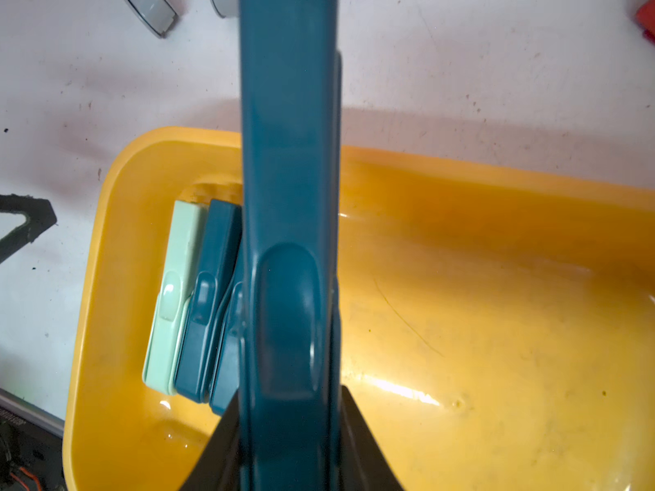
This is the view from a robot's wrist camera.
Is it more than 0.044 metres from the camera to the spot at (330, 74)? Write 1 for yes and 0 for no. 1
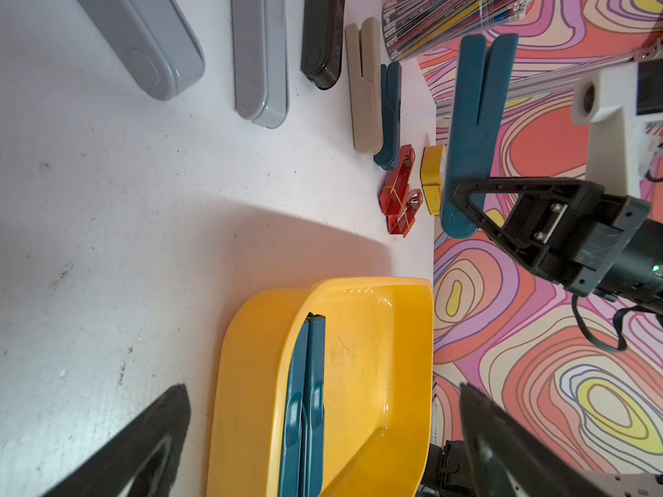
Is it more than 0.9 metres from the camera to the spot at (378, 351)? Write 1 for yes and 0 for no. 0
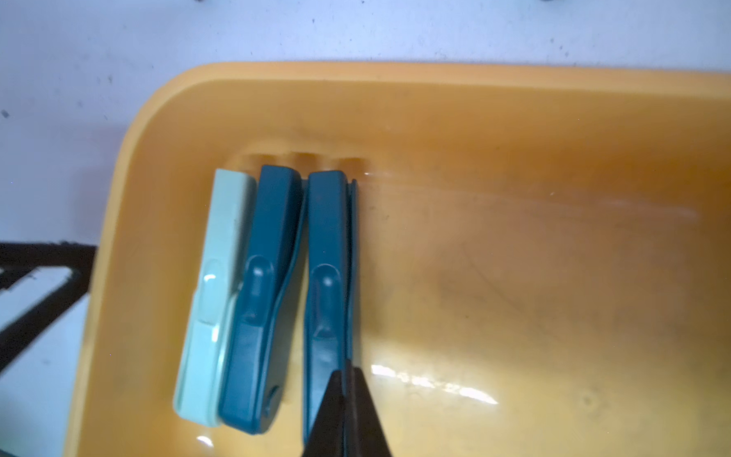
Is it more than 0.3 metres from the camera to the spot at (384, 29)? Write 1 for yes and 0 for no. 0
